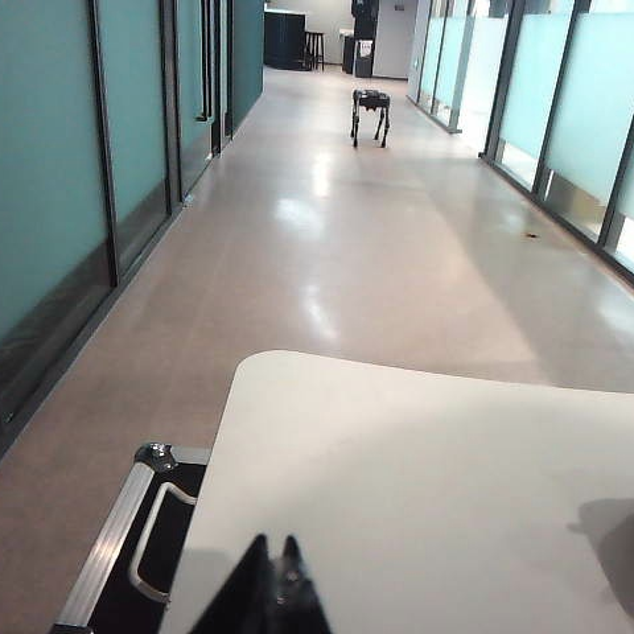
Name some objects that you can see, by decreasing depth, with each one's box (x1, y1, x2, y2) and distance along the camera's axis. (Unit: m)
black bar stool: [305, 30, 325, 70], 6.954 m
black quadruped robot: [350, 90, 391, 148], 5.188 m

